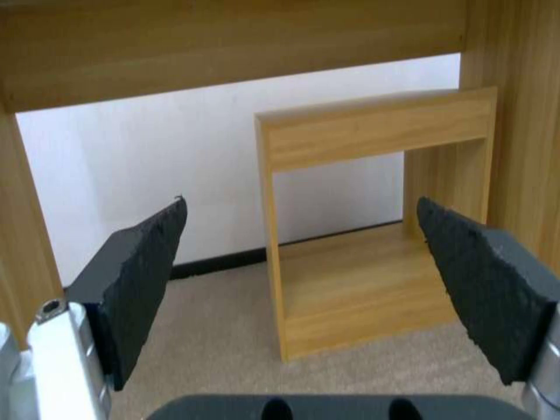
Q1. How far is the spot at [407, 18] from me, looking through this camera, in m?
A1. 0.839 meters

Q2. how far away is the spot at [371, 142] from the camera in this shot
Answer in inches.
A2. 26.6 inches

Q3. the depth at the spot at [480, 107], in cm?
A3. 68.6 centimeters

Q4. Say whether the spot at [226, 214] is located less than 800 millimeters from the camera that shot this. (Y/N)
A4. N

